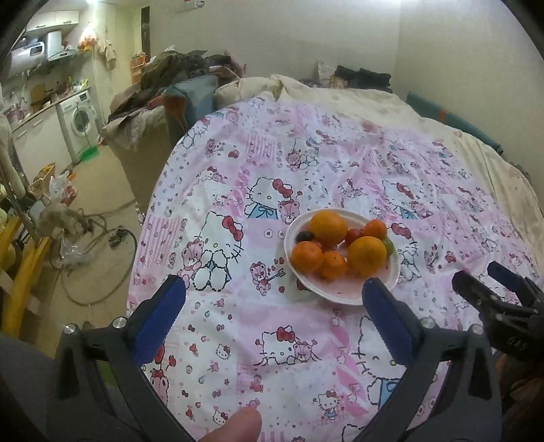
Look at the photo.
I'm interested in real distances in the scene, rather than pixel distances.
| point-to-point distance the spot at (388, 143)–the spot at (125, 321) | 74 cm |
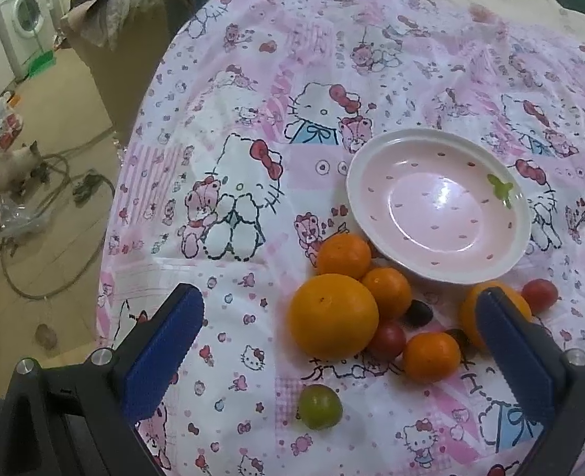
| point-to-point distance the spot at (441, 460)–the spot at (477, 151) | 33 cm |
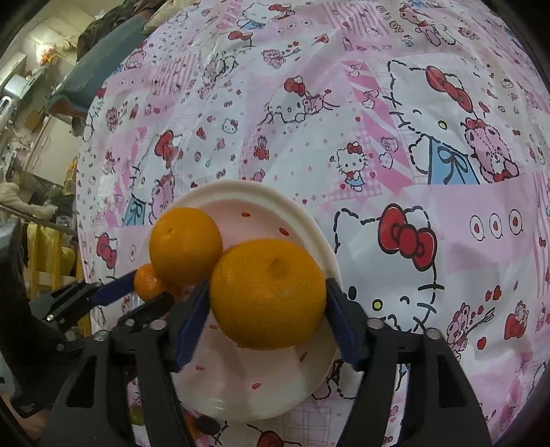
| point-to-point distance the spot at (425, 292)–the spot at (209, 91) | 31 cm |
